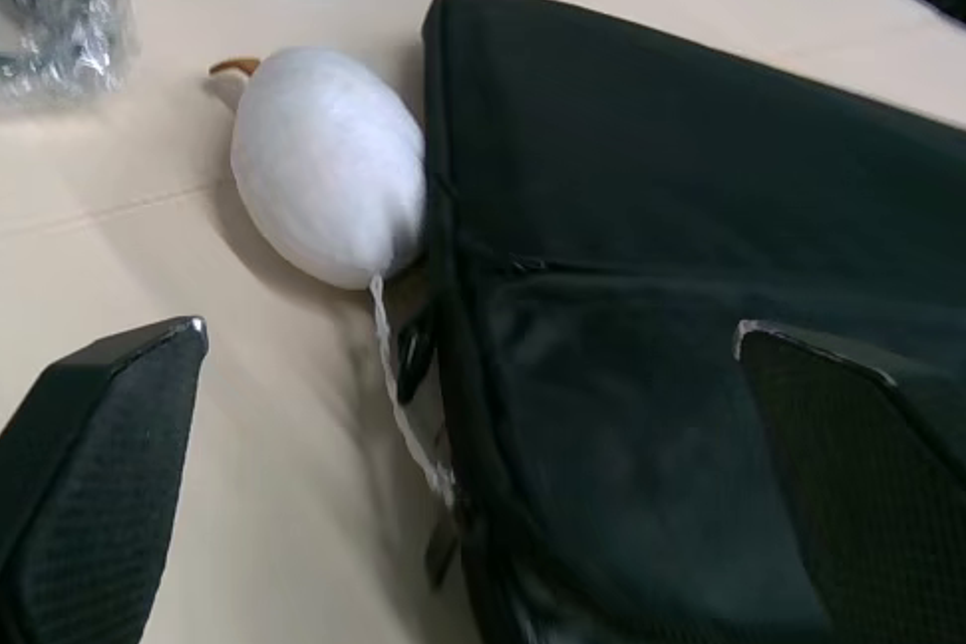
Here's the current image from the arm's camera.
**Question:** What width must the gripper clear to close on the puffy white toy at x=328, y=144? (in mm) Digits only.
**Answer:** 55

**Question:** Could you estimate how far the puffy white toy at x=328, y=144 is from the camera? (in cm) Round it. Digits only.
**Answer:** 22

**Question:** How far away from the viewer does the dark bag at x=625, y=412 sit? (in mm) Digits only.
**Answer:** 176

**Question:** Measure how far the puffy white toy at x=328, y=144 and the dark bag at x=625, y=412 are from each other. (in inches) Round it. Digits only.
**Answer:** 4

